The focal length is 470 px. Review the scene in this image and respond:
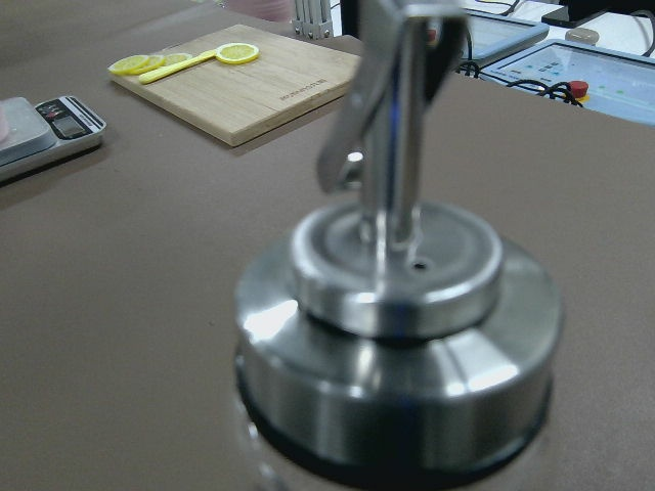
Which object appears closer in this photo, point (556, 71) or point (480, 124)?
point (480, 124)

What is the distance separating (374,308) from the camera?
0.155 meters

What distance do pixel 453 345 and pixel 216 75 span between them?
1.833 feet

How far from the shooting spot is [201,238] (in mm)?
386

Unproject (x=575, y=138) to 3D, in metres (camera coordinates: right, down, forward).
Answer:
(0.236, -0.101, 0.451)

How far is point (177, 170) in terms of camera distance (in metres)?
0.474

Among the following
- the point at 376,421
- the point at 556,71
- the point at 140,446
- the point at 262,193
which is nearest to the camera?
the point at 376,421

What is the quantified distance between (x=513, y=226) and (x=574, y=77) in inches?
19.70

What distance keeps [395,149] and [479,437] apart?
9.9 centimetres

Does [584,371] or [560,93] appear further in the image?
[560,93]

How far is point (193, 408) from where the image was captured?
10.53 inches

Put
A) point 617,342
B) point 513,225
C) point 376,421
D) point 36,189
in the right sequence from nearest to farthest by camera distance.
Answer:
1. point 376,421
2. point 617,342
3. point 513,225
4. point 36,189

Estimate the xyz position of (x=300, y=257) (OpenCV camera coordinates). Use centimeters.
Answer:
(-1.0, 0.5, 17.1)

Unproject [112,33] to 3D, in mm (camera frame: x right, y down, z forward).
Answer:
(-406, -395, 885)

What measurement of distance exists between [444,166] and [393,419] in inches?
12.81

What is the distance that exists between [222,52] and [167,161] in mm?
248

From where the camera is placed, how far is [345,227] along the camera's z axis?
186mm

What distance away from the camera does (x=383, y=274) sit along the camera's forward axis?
0.162 m

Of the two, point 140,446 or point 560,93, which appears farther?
point 560,93

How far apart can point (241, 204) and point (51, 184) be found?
0.689ft

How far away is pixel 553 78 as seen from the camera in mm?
733

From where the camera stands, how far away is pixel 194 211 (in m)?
0.416

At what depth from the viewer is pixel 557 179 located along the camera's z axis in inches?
15.89
